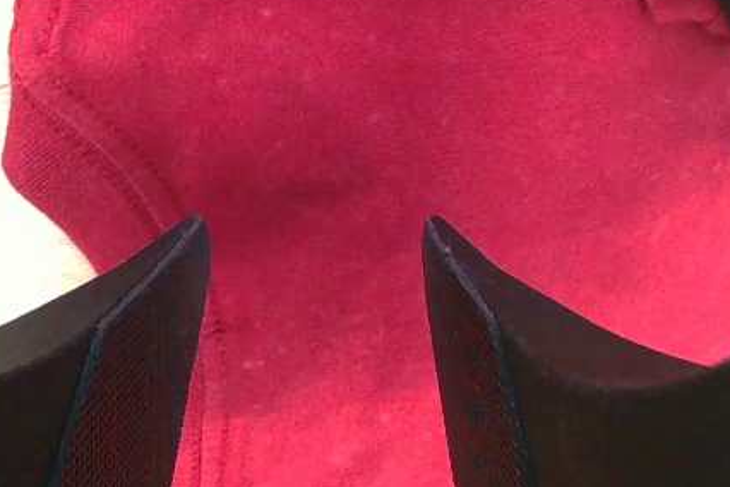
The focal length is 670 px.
<question>Locate the red cloth and estimate the distance from the camera (cm).</question>
<answer>(x=353, y=36), 15.9 centimeters</answer>
